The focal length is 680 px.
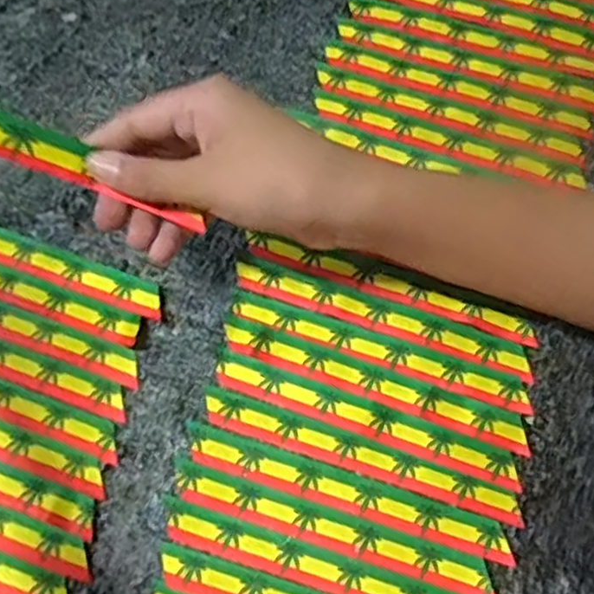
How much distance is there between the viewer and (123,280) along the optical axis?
40.8 cm

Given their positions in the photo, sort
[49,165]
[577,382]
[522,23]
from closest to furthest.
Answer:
[49,165], [577,382], [522,23]

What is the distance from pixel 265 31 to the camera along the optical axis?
1.528 ft

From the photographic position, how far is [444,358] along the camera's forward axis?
0.371 m

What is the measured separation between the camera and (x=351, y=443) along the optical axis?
0.360 metres

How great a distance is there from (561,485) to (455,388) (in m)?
0.076

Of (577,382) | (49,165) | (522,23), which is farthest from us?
(522,23)

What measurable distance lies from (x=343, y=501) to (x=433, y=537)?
0.050 m

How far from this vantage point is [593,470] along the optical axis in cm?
34.4

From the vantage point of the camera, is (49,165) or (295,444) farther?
(295,444)

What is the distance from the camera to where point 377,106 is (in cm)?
43.0

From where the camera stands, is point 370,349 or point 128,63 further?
point 128,63

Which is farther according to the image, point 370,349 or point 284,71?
point 284,71

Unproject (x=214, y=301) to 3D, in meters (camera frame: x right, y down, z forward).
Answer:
(-0.046, 0.003, 0.401)

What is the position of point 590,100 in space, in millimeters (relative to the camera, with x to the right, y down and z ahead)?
(187, -124, 414)

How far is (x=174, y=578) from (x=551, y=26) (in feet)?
1.309

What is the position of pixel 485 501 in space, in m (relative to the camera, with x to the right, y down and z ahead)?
(0.099, 0.107, 0.341)

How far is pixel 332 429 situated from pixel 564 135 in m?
0.231

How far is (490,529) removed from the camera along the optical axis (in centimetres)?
33.5

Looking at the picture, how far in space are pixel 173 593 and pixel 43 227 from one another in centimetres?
22.5

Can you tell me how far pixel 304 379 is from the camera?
0.375 metres

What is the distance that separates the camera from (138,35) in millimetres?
477

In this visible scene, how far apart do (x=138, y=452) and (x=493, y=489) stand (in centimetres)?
19.0
